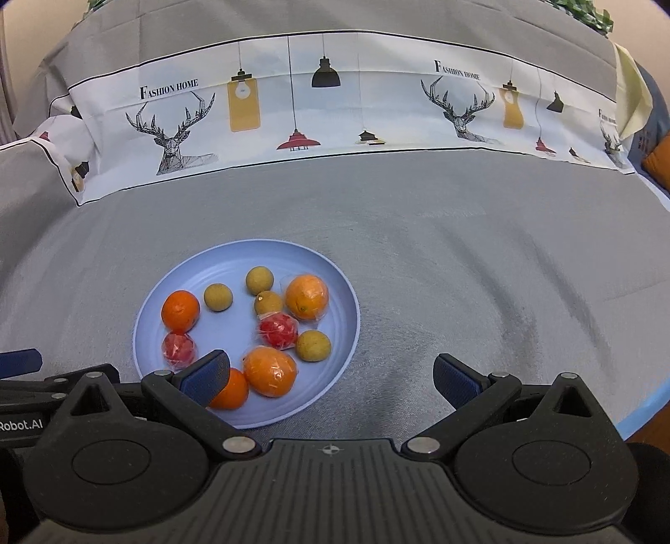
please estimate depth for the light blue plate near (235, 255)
31.7 centimetres.
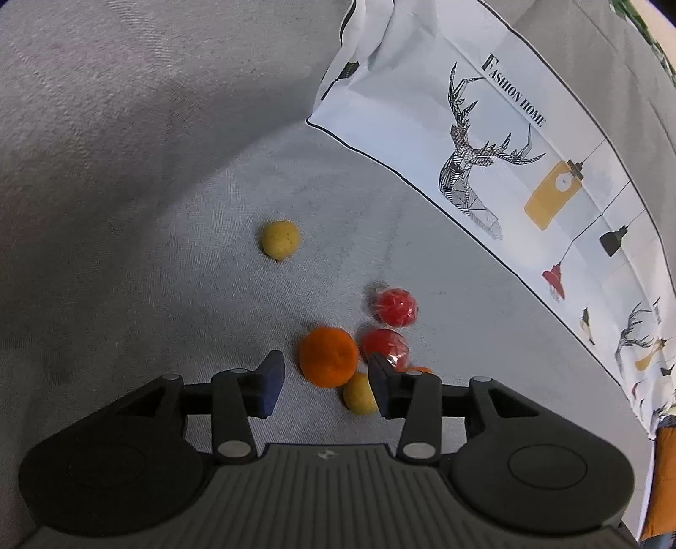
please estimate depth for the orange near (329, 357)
18.7 centimetres.
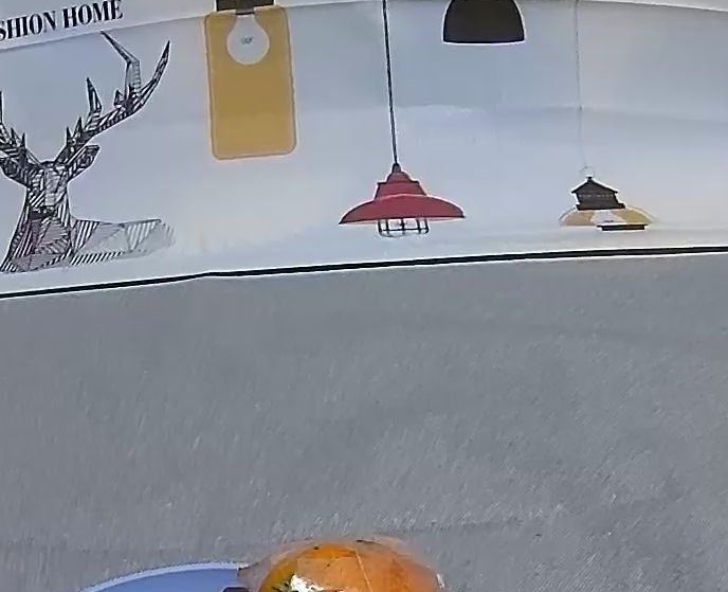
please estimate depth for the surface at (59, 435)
36.4 centimetres.
